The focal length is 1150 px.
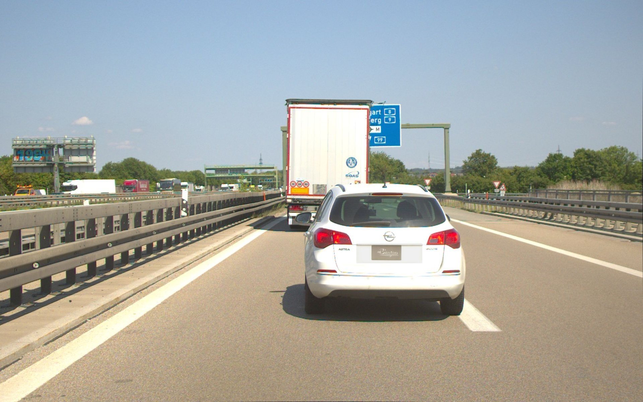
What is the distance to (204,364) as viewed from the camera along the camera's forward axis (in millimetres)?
9398

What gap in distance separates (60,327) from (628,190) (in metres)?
31.0

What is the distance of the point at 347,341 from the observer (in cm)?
1093

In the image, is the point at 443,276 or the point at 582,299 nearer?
the point at 443,276

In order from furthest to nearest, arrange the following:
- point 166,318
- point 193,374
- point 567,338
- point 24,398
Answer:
point 166,318
point 567,338
point 193,374
point 24,398

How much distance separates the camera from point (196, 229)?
24186 mm

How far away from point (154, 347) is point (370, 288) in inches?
88.7

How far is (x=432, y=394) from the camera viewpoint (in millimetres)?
8211

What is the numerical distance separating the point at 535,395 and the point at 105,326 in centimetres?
518

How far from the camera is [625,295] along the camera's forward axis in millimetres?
15588

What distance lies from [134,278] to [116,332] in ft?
16.9

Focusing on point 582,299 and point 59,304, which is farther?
point 582,299

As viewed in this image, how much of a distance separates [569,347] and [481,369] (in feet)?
5.22

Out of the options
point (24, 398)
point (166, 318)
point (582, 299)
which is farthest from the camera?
point (582, 299)

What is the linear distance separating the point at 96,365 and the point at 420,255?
11.8ft

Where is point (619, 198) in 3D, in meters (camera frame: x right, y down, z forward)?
(10.61, 0.06, 40.54)

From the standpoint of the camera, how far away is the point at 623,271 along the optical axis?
64.0 feet

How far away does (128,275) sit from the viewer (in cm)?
1737

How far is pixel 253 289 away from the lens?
16019 millimetres

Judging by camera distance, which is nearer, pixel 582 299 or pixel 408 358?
pixel 408 358

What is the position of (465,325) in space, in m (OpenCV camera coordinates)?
(1.55, 1.35, 12.19)

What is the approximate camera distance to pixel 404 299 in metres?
11.3

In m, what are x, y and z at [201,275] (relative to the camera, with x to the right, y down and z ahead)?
(-1.88, 1.24, 18.32)
